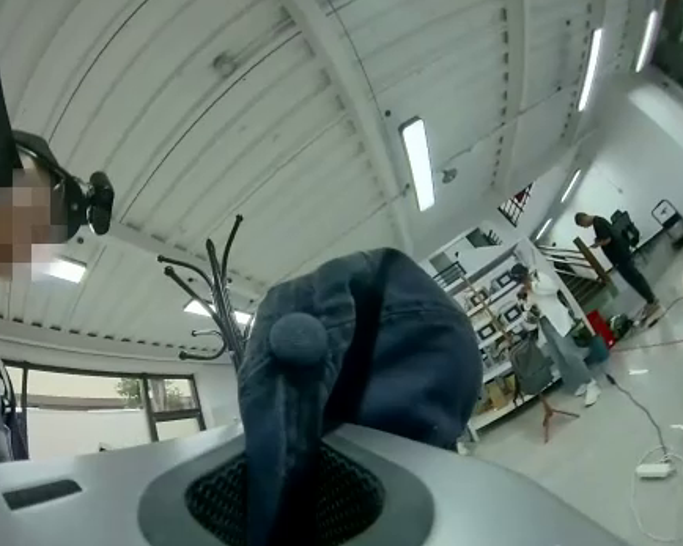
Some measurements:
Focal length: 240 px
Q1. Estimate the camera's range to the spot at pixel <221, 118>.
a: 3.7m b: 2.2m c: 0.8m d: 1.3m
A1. d: 1.3m

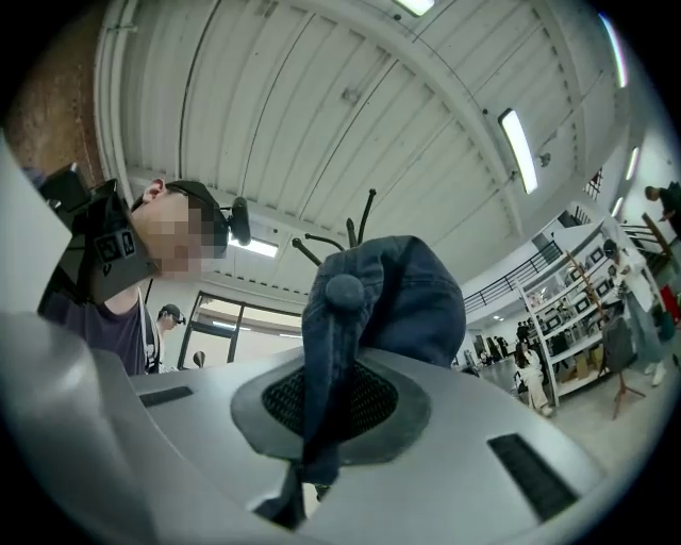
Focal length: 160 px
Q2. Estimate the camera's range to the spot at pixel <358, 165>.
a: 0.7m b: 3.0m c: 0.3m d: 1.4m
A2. d: 1.4m

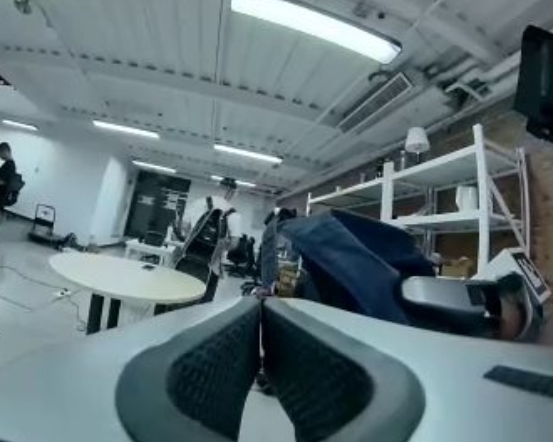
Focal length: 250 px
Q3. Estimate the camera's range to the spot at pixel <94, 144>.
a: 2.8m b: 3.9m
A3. b: 3.9m

